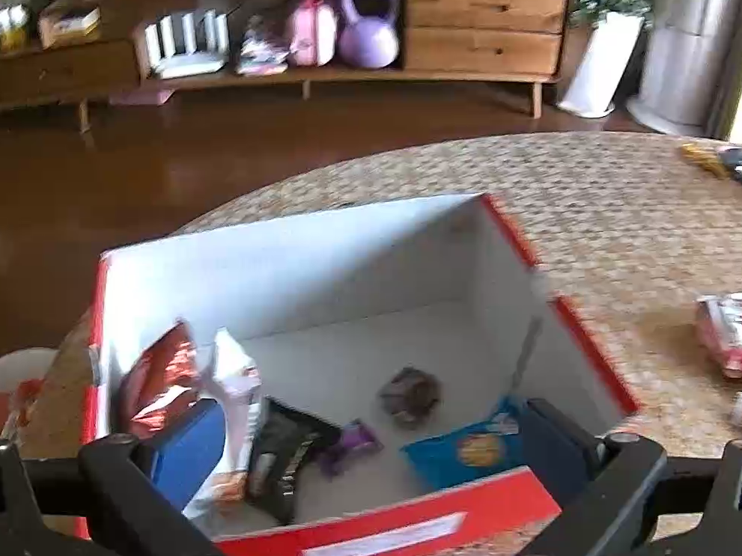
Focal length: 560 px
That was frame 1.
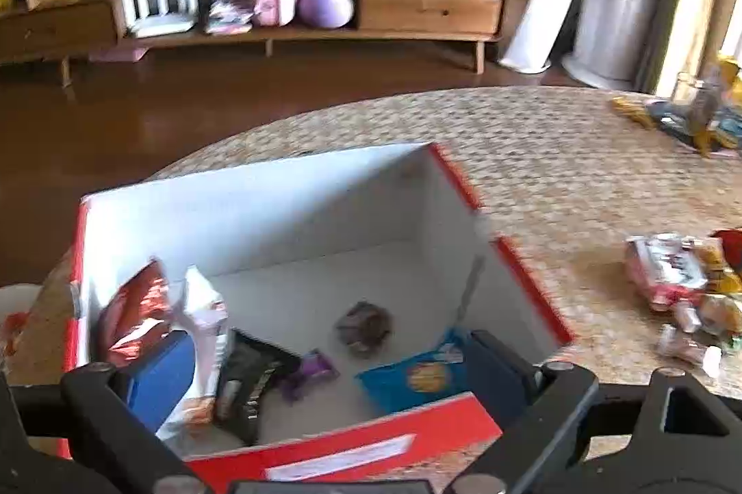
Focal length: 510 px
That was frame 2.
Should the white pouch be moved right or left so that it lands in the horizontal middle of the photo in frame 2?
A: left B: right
B
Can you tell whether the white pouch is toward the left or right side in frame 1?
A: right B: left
B
